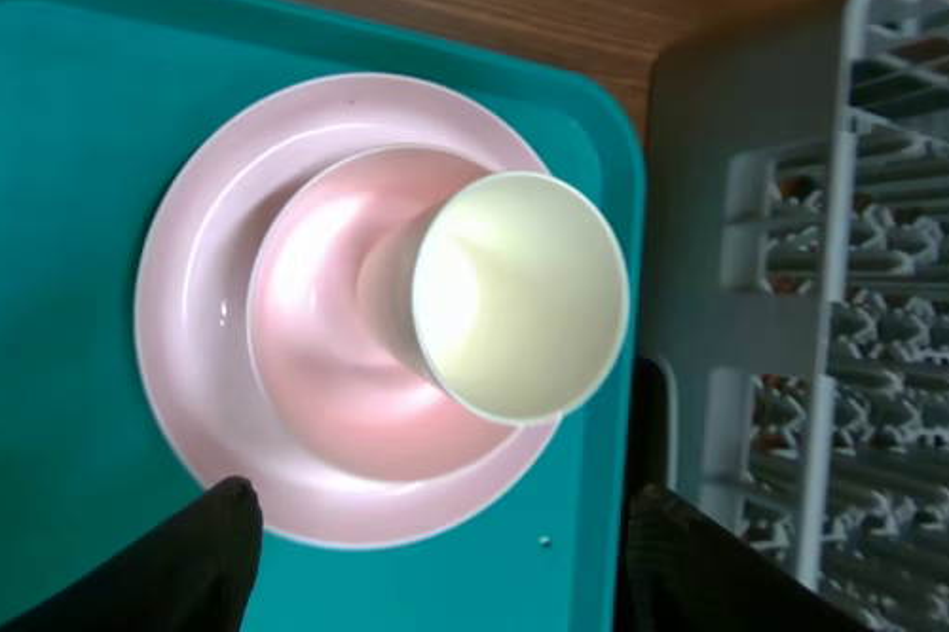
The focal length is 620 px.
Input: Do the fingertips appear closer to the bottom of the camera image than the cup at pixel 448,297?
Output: Yes
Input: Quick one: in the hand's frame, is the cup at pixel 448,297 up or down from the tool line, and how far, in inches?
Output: Down 1.8 in
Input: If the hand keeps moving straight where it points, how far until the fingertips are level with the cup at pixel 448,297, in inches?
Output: 6.5 in
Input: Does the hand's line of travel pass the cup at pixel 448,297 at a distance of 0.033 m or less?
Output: No
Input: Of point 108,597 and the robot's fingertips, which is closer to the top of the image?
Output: The robot's fingertips
